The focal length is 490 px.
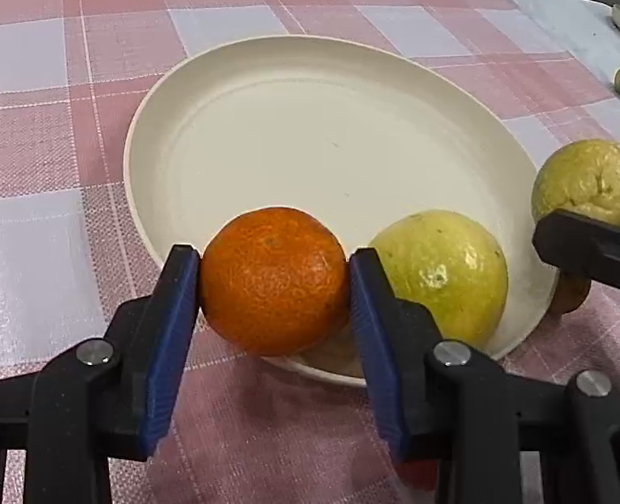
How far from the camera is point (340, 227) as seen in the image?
210mm

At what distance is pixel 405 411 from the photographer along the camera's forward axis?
0.257 ft

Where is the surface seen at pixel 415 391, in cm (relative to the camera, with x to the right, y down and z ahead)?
(1.8, 2.5, 8.2)

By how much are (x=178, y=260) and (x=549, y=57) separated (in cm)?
41.6

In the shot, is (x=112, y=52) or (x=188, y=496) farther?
(x=112, y=52)

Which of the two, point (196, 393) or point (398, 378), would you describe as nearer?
point (398, 378)

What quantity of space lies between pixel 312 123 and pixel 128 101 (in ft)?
0.317

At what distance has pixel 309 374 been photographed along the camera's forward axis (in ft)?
0.472

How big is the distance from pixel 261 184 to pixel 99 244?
0.076 metres

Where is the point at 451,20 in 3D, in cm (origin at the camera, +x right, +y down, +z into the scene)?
(12.9, -19.7, 37.9)

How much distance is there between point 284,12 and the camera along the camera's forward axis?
32.0cm

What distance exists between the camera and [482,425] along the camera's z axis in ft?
0.229

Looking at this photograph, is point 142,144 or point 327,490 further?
point 142,144

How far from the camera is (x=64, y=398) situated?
7.0cm

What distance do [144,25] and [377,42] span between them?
16.4 centimetres

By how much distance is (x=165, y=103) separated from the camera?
0.663 ft

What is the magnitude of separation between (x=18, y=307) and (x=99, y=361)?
0.327 ft

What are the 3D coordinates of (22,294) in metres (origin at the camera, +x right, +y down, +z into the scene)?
(-0.104, 0.021, 0.157)

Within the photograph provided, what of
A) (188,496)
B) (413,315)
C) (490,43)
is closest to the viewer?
(413,315)

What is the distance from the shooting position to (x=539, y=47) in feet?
1.306

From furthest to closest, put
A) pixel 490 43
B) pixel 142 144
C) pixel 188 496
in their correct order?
pixel 490 43 → pixel 142 144 → pixel 188 496

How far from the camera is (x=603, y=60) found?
674mm

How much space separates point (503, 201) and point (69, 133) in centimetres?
21.9
